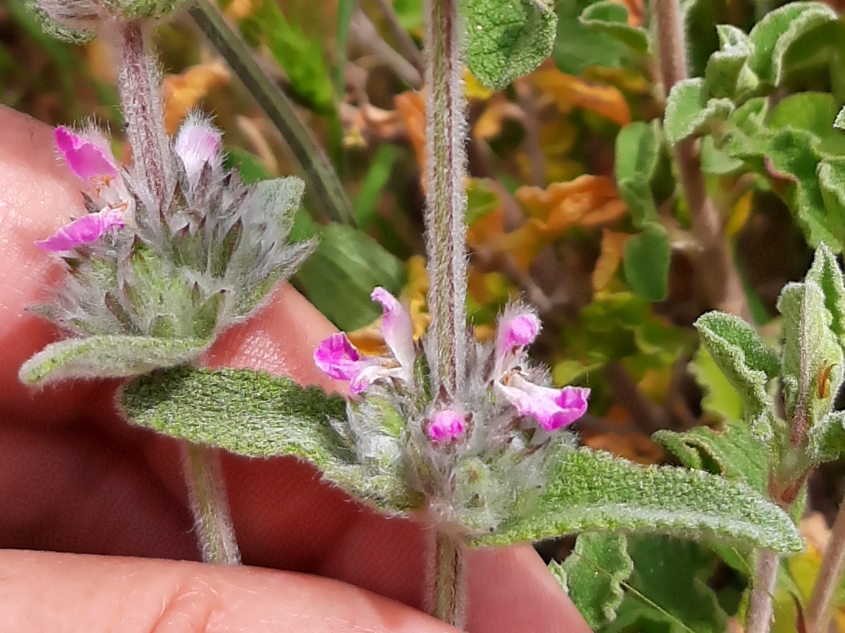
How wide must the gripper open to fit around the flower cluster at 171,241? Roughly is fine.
1 inch

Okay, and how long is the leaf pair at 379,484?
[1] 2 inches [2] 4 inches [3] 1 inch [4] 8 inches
[1] 2 inches

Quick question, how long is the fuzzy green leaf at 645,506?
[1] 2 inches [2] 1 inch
[2] 1 inch

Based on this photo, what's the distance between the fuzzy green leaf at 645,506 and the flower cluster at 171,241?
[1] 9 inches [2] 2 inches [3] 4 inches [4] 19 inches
[2] 2 inches

